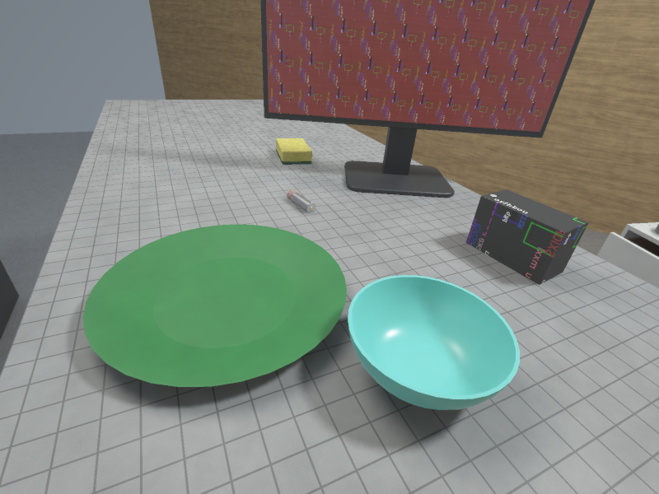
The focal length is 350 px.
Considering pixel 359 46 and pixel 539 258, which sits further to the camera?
pixel 359 46

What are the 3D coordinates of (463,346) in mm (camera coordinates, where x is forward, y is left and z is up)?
(338, -131, -97)

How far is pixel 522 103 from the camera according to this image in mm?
669

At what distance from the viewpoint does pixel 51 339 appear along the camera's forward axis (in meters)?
0.327

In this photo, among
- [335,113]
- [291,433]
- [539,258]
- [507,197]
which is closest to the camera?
[291,433]

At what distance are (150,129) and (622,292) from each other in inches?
42.88

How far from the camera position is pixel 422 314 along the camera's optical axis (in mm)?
365

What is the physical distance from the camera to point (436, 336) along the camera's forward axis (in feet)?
1.164

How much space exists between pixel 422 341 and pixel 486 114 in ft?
1.736

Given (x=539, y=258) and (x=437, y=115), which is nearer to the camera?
(x=539, y=258)

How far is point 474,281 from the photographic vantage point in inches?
17.82

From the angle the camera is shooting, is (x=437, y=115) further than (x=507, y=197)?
Yes

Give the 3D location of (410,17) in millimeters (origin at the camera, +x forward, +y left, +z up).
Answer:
(596, -140, 396)

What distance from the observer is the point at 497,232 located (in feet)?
1.605

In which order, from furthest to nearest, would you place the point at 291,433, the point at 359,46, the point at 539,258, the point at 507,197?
the point at 359,46 > the point at 507,197 > the point at 539,258 > the point at 291,433

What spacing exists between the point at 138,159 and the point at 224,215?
34.3 cm

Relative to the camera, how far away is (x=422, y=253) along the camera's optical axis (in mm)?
503

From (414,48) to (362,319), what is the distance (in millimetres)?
526

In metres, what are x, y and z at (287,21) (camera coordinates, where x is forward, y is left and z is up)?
(0.599, 0.072, 0.391)

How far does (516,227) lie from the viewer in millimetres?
464

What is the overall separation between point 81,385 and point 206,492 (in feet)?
0.480

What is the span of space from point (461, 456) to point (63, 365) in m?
0.341

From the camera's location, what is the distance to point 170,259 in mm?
430
